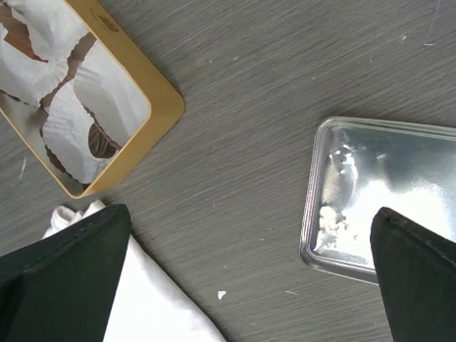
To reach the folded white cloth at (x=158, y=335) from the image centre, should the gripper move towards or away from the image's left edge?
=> towards
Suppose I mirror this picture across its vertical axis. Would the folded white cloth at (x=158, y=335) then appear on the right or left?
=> right
